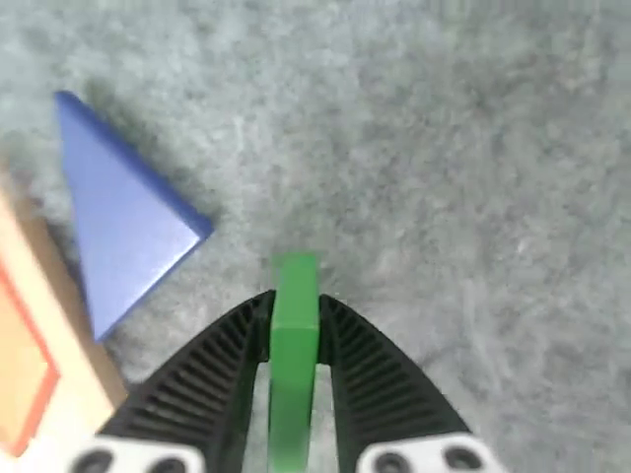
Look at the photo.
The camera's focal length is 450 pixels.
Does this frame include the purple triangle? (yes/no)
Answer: Yes
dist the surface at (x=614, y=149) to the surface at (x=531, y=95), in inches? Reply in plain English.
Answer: 1.0 inches or so.
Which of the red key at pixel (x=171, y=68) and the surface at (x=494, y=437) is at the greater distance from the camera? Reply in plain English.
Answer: The camera can't see the red key from here.
